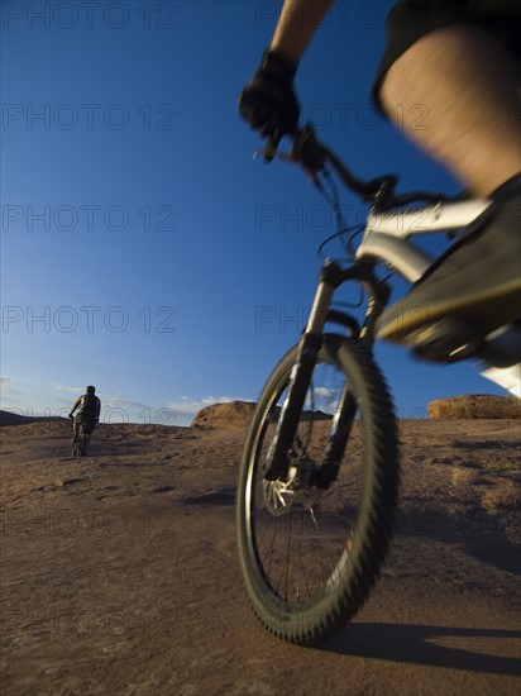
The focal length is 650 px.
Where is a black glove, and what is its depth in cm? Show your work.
Pixel: (271, 98)
Opposite edges: (271, 143), (272, 51)
Size in the image = √((272 - 271)² + (143 - 51)²) = 92 px
Actual size ≈ 17.6 cm
Distance from the camera = focal length × actual size / size in the image = 650 × 17.6 / 92 = 124.3 cm
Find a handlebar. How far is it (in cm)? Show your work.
Pixel: (324, 155)
Opposite edges: (268, 142), (445, 200)
Size in the image = √((445 - 268)² + (200 - 142)²) = 186 px
Actual size ≈ 40.2 cm
Distance from the camera = focal length × actual size / size in the image = 650 × 40.2 / 186 = 140.5 cm
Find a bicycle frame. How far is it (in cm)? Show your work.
Pixel: (412, 224)
Opposite edges: (355, 257), (491, 201)
Size in the image = √((491 - 355)² + (257 - 201)²) = 147 px
Actual size ≈ 26.4 cm
Distance from the camera = focal length × actual size / size in the image = 650 × 26.4 / 147 = 116.7 cm
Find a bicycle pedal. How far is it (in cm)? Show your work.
Pixel: (447, 341)
Opposite edges: (406, 343), (482, 338)
Size in the image = √((482 - 406)² + (343 - 338)²) = 76 px
Actual size ≈ 11.0 cm
Distance from the camera = focal length × actual size / size in the image = 650 × 11.0 / 76 = 94.1 cm
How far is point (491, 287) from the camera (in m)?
0.850
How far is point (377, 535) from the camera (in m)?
1.058
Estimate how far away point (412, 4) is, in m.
0.970
